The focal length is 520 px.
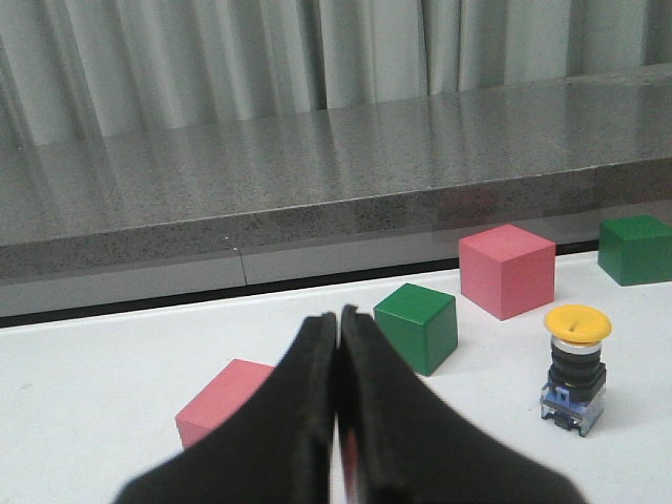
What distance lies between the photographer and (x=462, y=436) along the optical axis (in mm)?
65

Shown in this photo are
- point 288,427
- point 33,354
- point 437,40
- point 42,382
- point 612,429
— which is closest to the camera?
point 288,427

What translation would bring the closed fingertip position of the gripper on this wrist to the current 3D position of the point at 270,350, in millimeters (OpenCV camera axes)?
(-59, 74, 349)

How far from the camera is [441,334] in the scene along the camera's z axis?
0.405 metres

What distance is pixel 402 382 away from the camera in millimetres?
82

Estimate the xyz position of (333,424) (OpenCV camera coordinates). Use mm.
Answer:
(-1, 36, 97)

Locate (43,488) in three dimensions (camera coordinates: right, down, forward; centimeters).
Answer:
(-19.6, 17.3, 34.9)

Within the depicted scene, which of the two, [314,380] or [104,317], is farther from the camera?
[104,317]

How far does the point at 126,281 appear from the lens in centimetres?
56.2

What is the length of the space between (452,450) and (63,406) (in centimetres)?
45.5

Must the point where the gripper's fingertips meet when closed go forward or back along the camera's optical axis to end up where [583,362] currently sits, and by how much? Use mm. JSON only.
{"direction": "forward", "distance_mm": 200}

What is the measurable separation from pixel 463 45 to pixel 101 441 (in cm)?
103.7

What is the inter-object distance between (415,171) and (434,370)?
24.9cm

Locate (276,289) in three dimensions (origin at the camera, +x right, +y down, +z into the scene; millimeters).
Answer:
(-66, 64, 570)

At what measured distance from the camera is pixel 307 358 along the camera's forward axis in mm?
90

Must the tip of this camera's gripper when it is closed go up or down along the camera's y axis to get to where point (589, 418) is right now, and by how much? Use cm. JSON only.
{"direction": "down", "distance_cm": 8.5}

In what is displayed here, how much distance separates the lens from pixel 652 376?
0.370 m

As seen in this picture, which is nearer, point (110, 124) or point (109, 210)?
point (109, 210)

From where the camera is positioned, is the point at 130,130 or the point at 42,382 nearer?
the point at 42,382

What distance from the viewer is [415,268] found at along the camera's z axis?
21.98 inches

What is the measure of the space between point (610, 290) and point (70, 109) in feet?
3.786

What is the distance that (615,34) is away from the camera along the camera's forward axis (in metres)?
1.162

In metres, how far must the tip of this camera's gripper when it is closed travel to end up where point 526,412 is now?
0.287

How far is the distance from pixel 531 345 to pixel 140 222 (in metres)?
0.399

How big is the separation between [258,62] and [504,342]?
3.046 feet

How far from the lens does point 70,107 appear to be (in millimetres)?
1183

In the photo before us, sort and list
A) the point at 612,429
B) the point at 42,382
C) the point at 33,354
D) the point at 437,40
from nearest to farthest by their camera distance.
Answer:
the point at 612,429 < the point at 42,382 < the point at 33,354 < the point at 437,40
